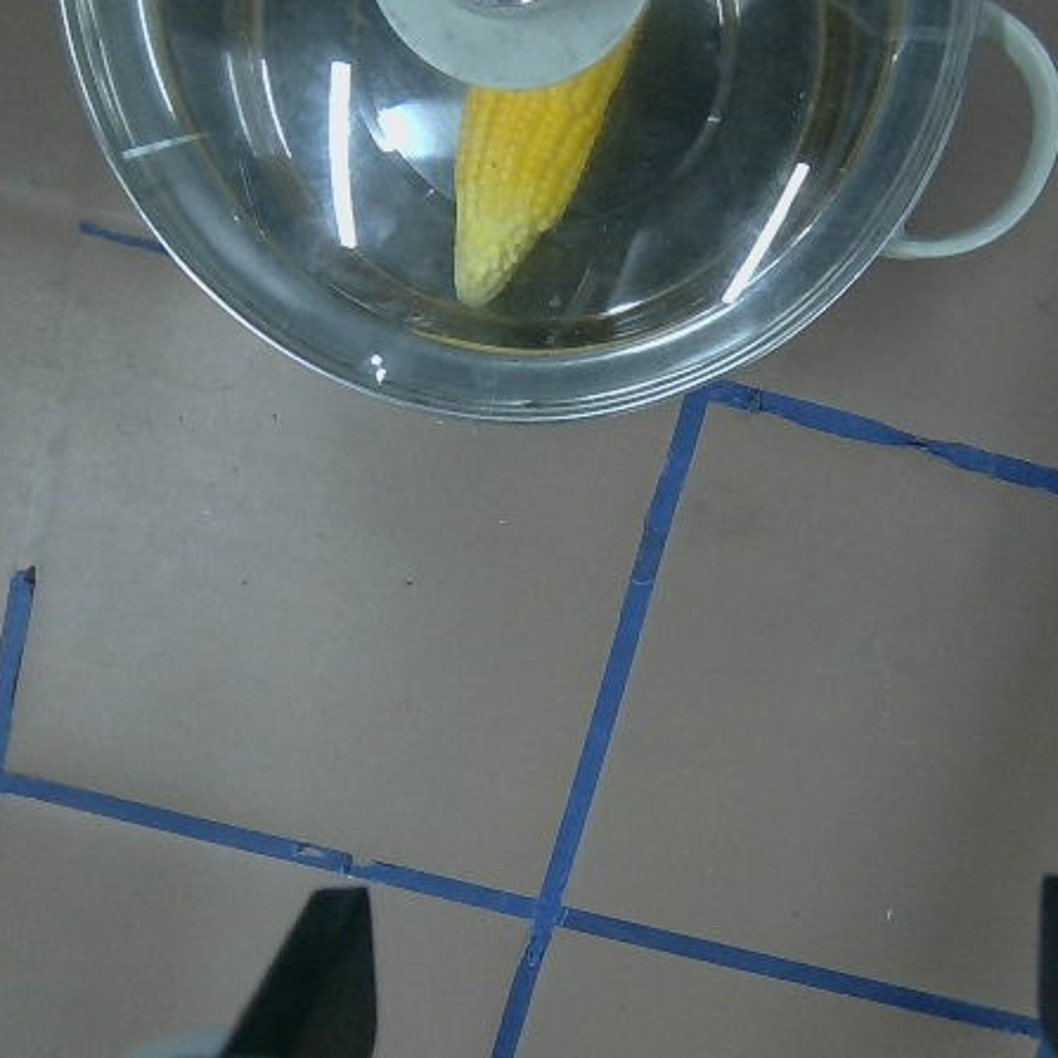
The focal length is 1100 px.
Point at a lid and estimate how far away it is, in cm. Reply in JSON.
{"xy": [282, 204], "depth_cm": 33.6}
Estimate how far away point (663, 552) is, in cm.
45.2
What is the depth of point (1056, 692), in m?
0.466
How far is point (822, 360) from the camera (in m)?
0.439
